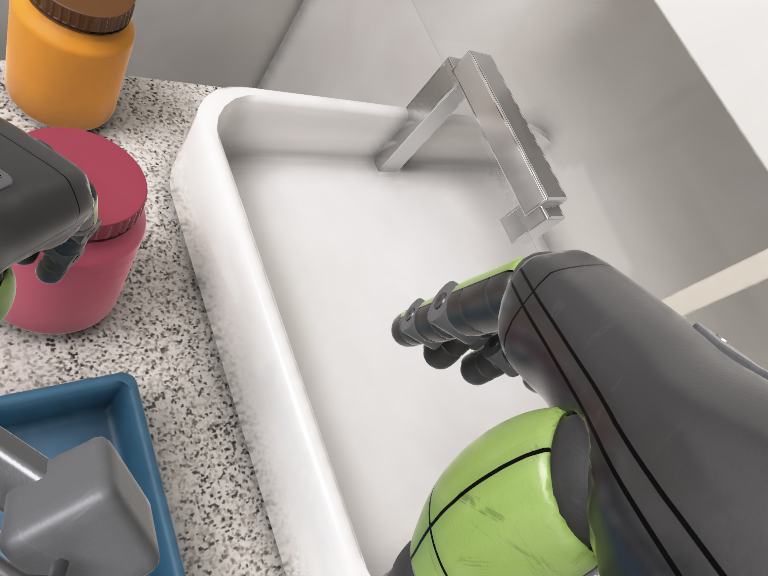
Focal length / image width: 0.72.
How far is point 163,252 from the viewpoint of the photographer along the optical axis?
1.671 ft

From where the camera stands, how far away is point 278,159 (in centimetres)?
61.4

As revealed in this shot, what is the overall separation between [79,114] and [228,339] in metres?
0.241

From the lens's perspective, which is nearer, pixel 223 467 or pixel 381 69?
pixel 223 467

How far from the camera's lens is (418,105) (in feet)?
2.070

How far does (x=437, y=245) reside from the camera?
695 mm

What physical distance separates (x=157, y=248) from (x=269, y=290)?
144 millimetres

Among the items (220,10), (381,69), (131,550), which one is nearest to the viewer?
(131,550)

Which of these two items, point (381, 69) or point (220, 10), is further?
point (220, 10)

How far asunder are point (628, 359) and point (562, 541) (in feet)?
0.103

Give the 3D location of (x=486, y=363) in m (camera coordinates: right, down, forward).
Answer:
(0.040, 0.030, 0.219)

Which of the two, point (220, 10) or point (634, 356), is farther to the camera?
point (220, 10)

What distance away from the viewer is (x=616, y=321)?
0.103 meters

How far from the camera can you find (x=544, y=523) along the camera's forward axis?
0.296 feet

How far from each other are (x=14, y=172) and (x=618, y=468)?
0.712 ft

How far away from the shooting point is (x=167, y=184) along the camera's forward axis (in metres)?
0.544

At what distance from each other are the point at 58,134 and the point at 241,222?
5.40 inches

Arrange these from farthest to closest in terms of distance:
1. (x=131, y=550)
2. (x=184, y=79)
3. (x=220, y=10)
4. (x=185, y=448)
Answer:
(x=184, y=79)
(x=220, y=10)
(x=185, y=448)
(x=131, y=550)

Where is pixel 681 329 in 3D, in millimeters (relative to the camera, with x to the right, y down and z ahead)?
(53, 7, 100)

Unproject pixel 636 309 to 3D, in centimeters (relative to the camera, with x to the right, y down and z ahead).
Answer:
(4.8, 0.4, 10.6)

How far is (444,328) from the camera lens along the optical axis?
0.597 ft

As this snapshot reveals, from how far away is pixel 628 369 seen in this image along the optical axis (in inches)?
3.58

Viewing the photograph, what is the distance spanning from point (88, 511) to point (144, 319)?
39.1cm
